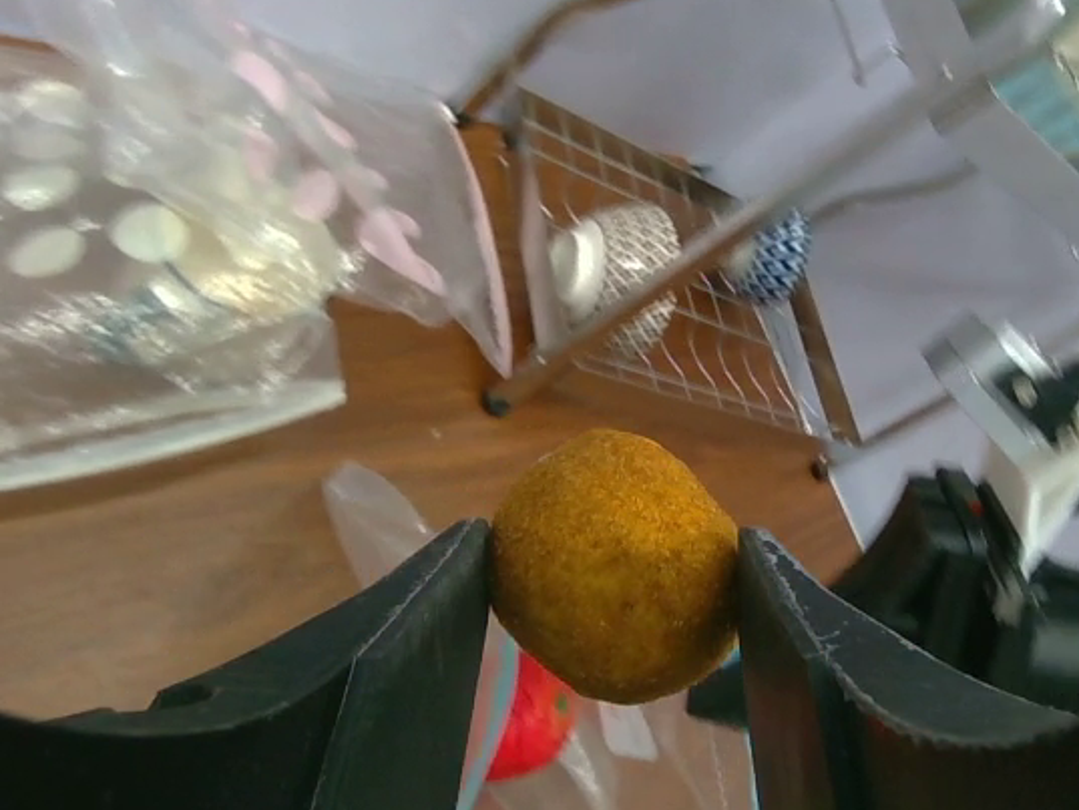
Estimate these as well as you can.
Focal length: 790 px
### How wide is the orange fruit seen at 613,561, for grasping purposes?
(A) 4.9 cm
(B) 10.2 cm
A

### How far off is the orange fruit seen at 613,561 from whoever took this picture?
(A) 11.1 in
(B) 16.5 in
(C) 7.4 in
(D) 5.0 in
D

